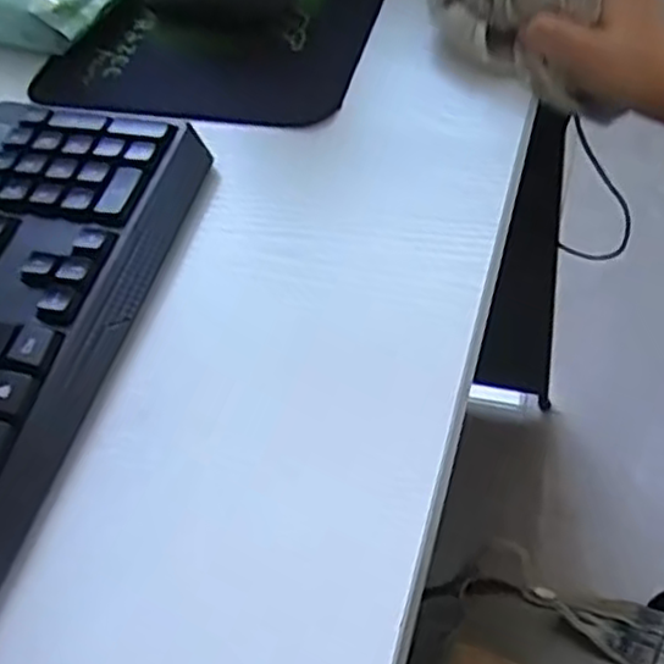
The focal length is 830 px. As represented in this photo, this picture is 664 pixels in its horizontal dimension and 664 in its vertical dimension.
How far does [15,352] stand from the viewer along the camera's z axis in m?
0.391

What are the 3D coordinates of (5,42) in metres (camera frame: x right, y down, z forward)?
(-0.215, -0.192, 0.554)

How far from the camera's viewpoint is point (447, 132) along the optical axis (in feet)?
1.518

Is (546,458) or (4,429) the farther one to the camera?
(546,458)

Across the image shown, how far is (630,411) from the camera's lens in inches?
45.15

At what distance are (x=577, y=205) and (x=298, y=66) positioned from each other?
0.408 meters

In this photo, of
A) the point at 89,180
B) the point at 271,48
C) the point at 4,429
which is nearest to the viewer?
the point at 4,429

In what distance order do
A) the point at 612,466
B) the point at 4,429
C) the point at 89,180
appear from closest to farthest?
the point at 4,429, the point at 89,180, the point at 612,466

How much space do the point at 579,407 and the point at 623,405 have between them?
0.196 ft

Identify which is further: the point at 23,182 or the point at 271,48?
the point at 271,48

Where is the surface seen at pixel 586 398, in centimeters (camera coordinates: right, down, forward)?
(35.8, 9.3, 115.9)

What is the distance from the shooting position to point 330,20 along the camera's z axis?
533 millimetres

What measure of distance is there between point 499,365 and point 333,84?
2.427ft

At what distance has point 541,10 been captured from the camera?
0.442 metres

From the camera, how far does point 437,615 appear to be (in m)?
0.529

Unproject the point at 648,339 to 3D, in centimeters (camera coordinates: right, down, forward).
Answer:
(42.4, 1.1, 109.4)

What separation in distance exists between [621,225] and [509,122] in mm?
418

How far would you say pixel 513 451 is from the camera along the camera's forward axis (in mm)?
1216

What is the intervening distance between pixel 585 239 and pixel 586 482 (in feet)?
1.589

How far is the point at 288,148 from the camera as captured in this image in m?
0.475

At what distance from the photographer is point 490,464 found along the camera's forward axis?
1227 mm

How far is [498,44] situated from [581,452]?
32.95 inches

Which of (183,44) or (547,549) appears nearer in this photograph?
(183,44)
